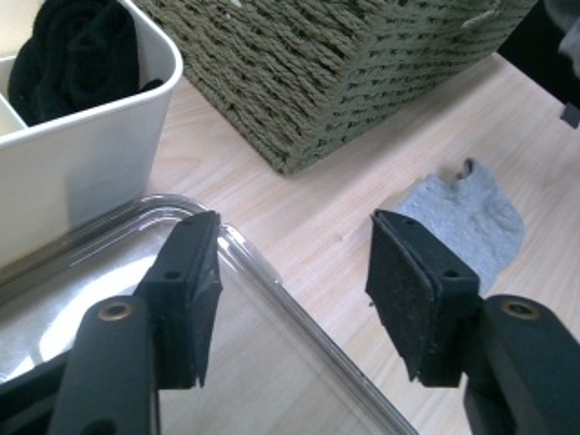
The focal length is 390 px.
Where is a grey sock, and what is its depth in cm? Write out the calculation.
Pixel: (464, 211)
Edge pixels: (428, 177), (511, 258)
Span in the image = √((511 - 428)² + (258 - 177)²) = 116 px
Actual span ≈ 7.8 cm
Distance = focal length × actual span / span in the image = 390 × 7.8 / 116 = 26.2 cm
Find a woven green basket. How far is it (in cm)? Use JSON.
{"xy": [307, 67], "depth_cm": 19.7}
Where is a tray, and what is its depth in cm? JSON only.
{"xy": [287, 386], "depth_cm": 17.6}
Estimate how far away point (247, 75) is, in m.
0.227
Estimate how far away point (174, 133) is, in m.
0.238
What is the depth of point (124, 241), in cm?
18.8
